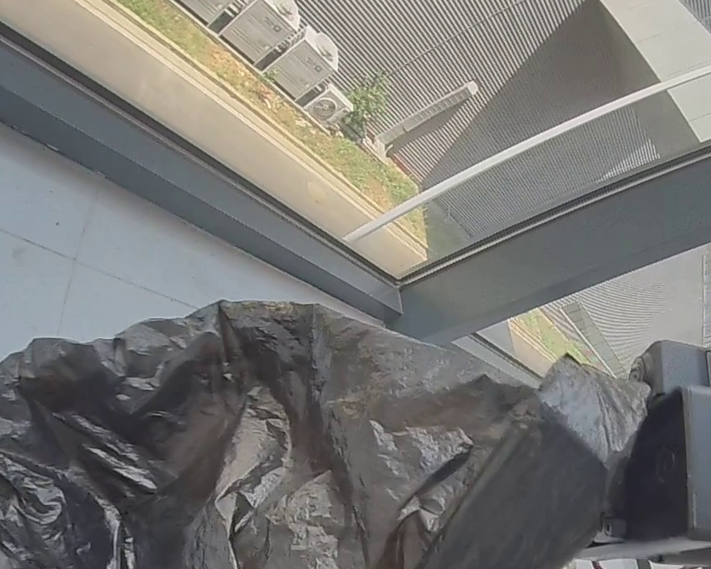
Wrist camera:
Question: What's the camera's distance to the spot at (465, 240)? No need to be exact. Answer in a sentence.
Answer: Looking through the camera, the spot at (465, 240) is about 38 inches away.

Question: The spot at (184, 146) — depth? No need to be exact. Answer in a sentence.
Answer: The spot at (184, 146) lies at roughly 27 inches from the camera.

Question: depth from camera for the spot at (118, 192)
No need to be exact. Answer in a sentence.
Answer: The distance between the camera and the spot at (118, 192) comes out to 25 inches.

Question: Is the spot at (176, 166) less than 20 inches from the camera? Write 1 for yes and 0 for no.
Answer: 0

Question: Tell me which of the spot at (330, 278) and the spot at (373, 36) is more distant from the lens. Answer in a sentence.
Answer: Comparing the spot at (373, 36) and the spot at (330, 278), the more distant object is the spot at (330, 278).

